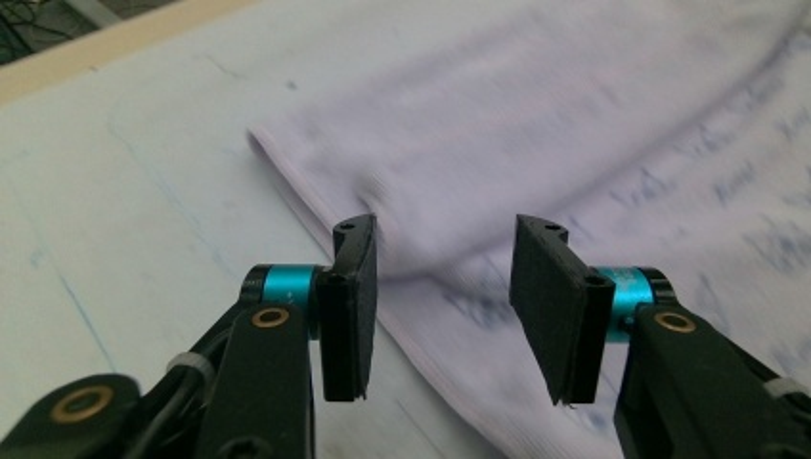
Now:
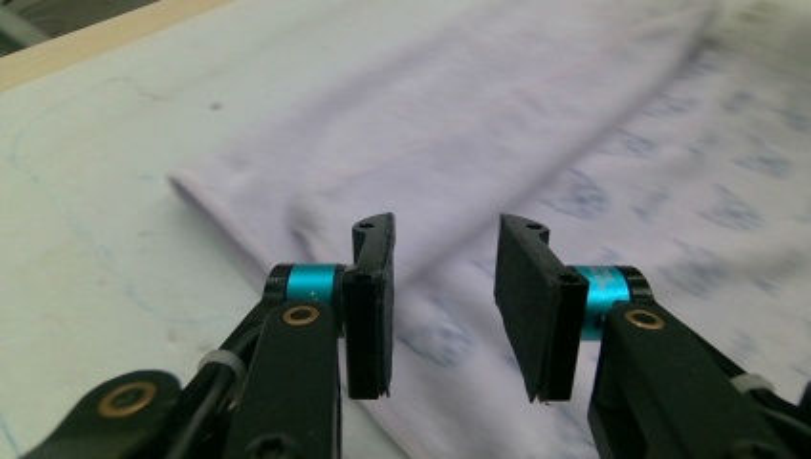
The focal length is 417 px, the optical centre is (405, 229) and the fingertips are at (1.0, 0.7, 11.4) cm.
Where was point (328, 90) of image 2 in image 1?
[398, 67]
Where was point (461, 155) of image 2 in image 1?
[528, 139]
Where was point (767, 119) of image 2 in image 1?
out of view
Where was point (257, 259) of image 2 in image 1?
[323, 221]
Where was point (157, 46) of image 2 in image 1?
[235, 26]
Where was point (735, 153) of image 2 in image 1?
out of view
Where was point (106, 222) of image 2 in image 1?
[194, 191]
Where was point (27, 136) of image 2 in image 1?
[122, 108]
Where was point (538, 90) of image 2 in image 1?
[614, 78]
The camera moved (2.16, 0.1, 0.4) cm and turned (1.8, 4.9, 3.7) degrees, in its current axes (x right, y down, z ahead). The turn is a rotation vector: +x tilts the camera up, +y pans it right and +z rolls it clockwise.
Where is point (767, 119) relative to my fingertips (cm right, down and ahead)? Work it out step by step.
In image 1: out of view, so can't triangulate
Depth ~ 25.5 cm
Right of the camera ~ 22.4 cm
Down from the camera ~ -6.8 cm
Offset = (right, down, depth) - fingertips = (22.4, -6.8, 25.5) - (1.0, 0.7, 11.4) = (21.4, -7.5, 14.1) cm
If I closed now, would that point be between the fingertips? no
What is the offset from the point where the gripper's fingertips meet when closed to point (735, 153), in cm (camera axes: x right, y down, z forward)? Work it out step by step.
In image 1: out of view, so can't triangulate
Depth ~ 23.4 cm
Right of the camera ~ 18.7 cm
Down from the camera ~ -4.3 cm
Offset = (right, down, depth) - fingertips = (18.7, -4.3, 23.4) - (1.0, 0.7, 11.4) = (17.7, -5.0, 12.0) cm
If I closed now, would that point be between the fingertips? no
